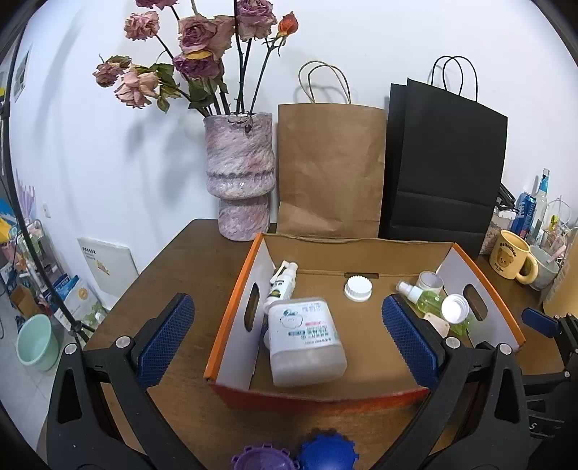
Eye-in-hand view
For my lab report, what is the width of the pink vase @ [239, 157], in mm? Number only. 121
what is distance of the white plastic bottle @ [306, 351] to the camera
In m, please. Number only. 0.164
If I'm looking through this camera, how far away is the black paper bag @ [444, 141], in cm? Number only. 28.7
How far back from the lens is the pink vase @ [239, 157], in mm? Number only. 337
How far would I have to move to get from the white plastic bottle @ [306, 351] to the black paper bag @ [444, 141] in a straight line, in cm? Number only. 37.6
